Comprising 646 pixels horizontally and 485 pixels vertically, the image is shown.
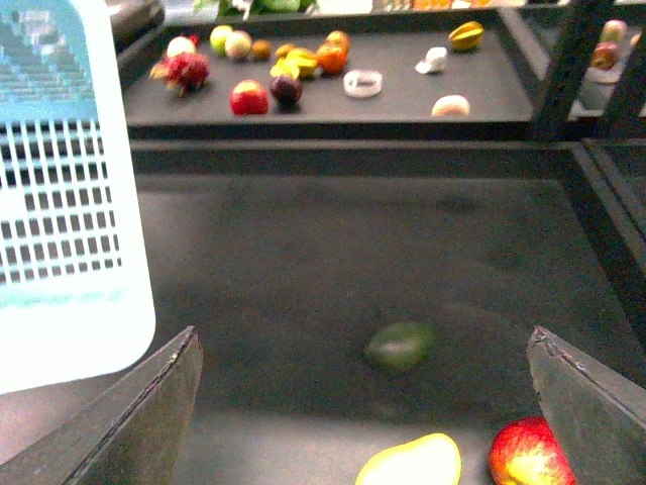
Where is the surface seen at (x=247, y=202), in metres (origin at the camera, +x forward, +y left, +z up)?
(0.766, 0.143, 0.086)

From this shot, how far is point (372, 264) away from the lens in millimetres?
629

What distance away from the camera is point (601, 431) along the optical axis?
0.076 m

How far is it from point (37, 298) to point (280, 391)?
0.290m

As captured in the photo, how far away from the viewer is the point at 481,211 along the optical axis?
69.0 cm

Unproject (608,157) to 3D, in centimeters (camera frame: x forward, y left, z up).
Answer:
(68.6, -49.1, 15.6)

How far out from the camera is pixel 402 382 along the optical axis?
0.487 meters

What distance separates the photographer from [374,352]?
0.488 meters

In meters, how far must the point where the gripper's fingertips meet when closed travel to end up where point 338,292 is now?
0.497

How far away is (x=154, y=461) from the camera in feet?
0.257

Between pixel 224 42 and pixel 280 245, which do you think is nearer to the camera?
pixel 280 245

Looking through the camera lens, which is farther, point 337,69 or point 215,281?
point 337,69

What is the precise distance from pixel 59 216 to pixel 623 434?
0.521 m

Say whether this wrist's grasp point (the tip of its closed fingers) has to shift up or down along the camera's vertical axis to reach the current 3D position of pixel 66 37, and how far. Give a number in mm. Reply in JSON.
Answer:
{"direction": "up", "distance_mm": 180}

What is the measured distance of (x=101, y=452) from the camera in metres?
0.062

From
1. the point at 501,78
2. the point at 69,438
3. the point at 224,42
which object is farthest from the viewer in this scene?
the point at 224,42

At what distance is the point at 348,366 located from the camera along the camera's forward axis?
50.9 cm

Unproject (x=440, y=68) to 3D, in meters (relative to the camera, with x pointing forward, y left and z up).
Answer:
(1.088, -0.319, 0.488)

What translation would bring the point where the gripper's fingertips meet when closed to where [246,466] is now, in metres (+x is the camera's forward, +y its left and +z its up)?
(0.338, 0.092, -0.218)

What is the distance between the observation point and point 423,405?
1.525ft

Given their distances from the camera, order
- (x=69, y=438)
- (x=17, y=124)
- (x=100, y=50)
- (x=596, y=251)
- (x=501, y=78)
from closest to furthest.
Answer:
(x=69, y=438)
(x=100, y=50)
(x=17, y=124)
(x=596, y=251)
(x=501, y=78)

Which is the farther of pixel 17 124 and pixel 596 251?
pixel 596 251

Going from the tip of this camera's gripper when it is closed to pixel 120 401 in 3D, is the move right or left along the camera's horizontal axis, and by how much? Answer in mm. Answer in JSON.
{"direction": "left", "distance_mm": 44}

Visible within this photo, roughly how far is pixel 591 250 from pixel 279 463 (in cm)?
54.2

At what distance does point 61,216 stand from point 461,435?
1.667ft

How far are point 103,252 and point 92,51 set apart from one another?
0.252m

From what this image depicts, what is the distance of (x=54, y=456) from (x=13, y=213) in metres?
0.472
